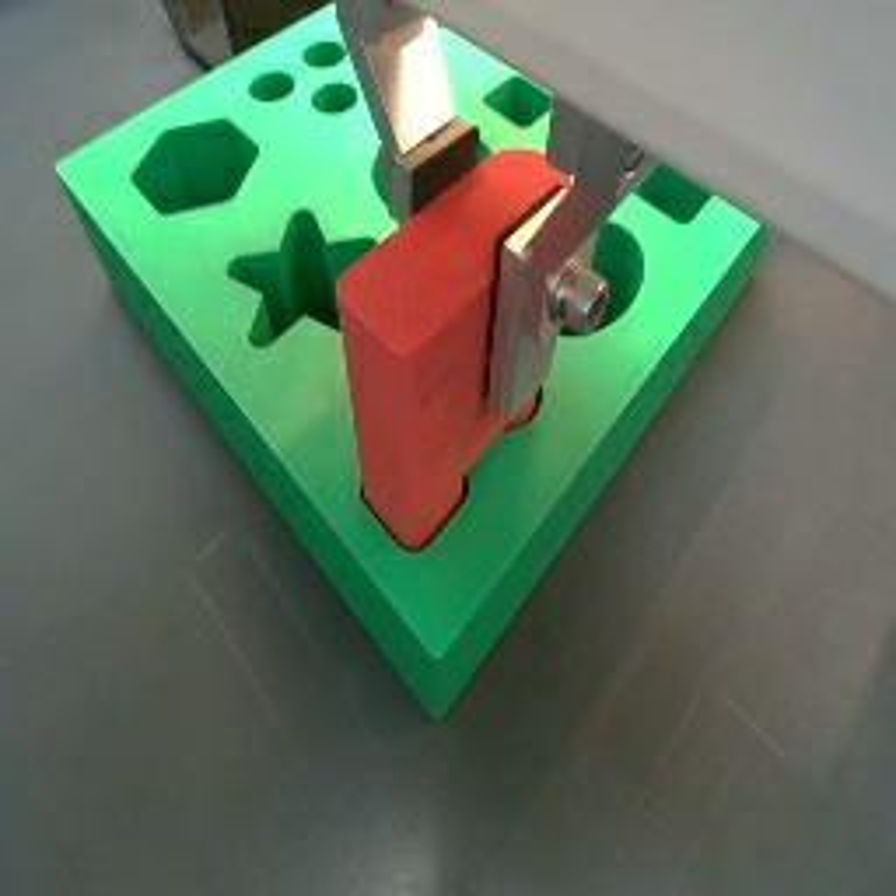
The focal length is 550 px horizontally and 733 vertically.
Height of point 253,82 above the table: 48 millimetres
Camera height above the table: 189 millimetres
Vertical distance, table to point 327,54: 44 millimetres
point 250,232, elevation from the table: 49 millimetres
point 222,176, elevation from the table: 27 millimetres
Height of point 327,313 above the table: 17 millimetres
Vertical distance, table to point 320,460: 49 millimetres
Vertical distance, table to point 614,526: 0 millimetres
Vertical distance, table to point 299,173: 49 millimetres
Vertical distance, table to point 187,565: 0 millimetres
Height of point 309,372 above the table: 49 millimetres
